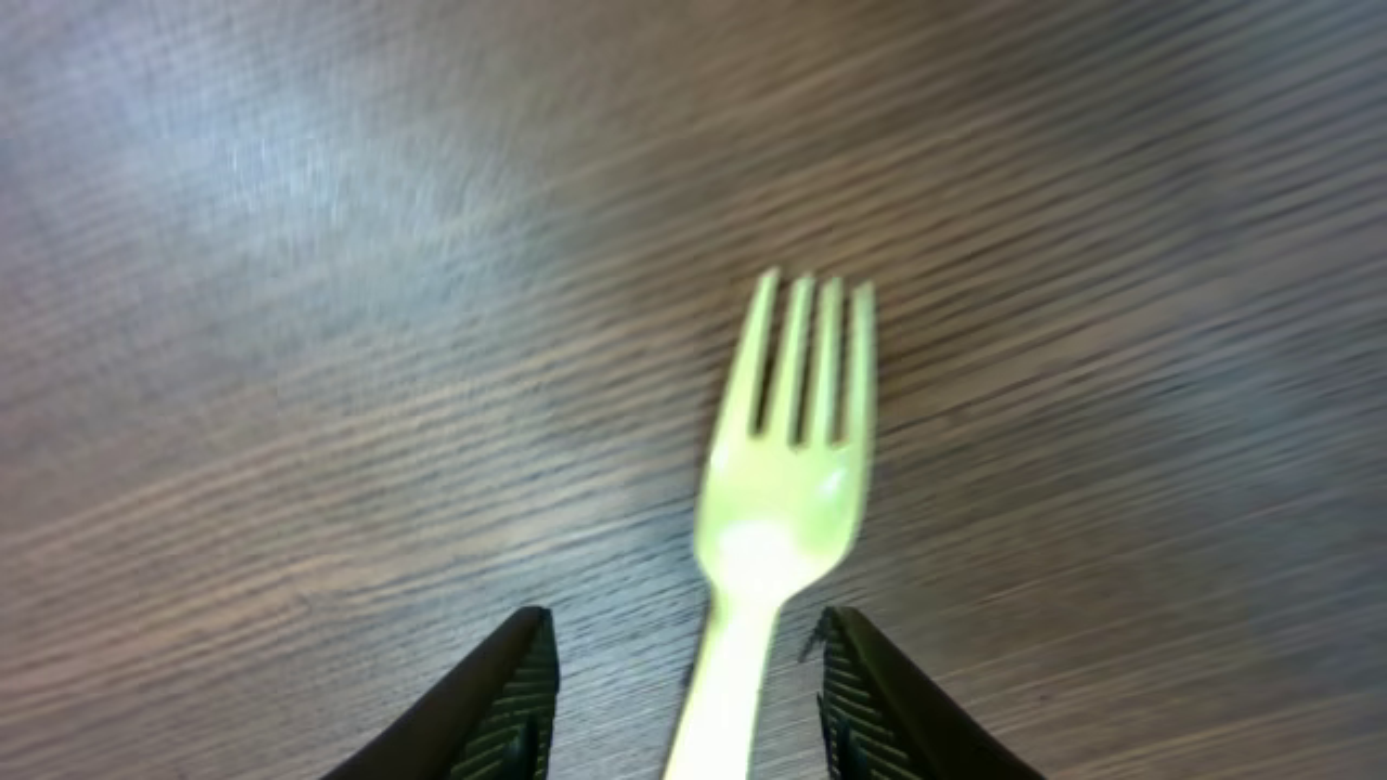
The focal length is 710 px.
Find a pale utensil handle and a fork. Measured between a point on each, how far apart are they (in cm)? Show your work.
Pale utensil handle: pixel (740, 670), depth ≈ 13.2 cm
Fork: pixel (783, 497), depth ≈ 11.5 cm
Offset across the image ≈ 3.6 cm
Depth offset = 13.2 - 11.5 = 1.7 cm
Total distance = sqrt(offset across the image^2 + depth offset^2) = sqrt(3.6^2 + 1.7^2) = 4.0 cm
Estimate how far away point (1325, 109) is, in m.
0.098
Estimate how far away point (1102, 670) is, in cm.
13.6
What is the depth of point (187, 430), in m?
0.119
